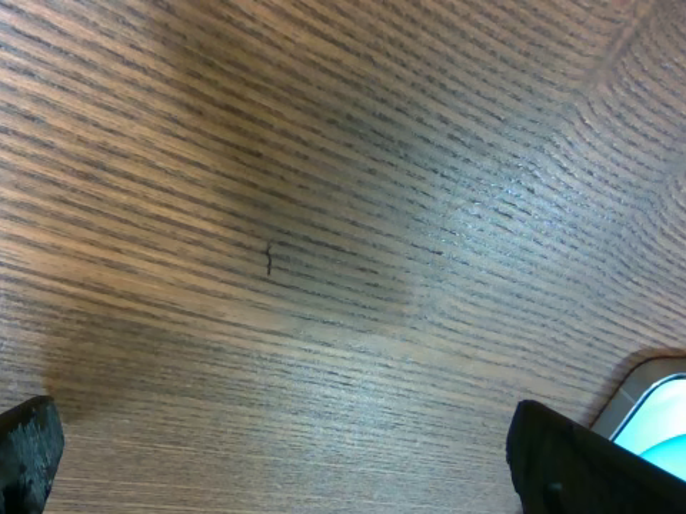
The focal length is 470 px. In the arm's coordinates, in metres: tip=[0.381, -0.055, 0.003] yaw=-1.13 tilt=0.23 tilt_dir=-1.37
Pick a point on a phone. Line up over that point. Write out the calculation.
Phone: at (673, 419)
Spot straight below the gripper: (274, 372)
Gap right in the image ≈ 0.125 m
Gap up in the image ≈ -0.037 m
Image right, in the arm's axes = (cos(yaw), sin(yaw)) = (cos(-1.13), sin(-1.13)) = (0.427, -0.904)
Image up, in the arm's axes = (-sin(yaw), cos(yaw)) = (0.904, 0.427)
Move = gap right × image right + gap up × image up = 0.125 × (0.427, -0.904) + (-0.037) × (0.904, 0.427) = (0.020, -0.129) m
New position = tip + move = (0.381, -0.055) + (0.020, -0.129) = (0.401, -0.184) m
Length of the move = √(0.020² + (-0.129)²) = 0.131 m
Already lined up (within 0.02 m)? 0.131 ≥ 0.02, so no
